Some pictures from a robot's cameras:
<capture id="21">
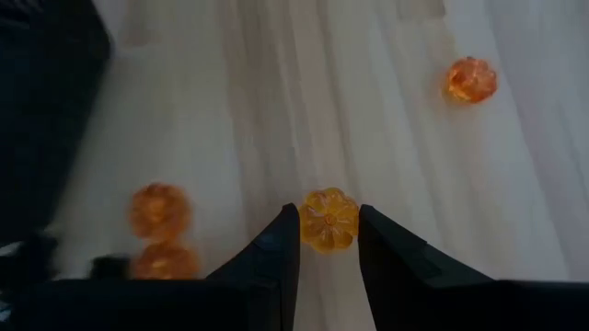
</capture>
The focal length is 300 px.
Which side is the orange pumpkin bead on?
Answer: left
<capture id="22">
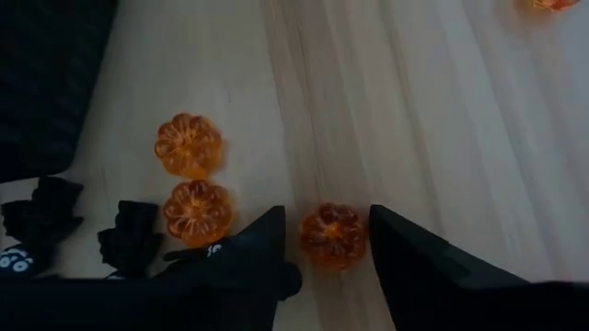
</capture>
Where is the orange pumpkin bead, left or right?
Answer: left
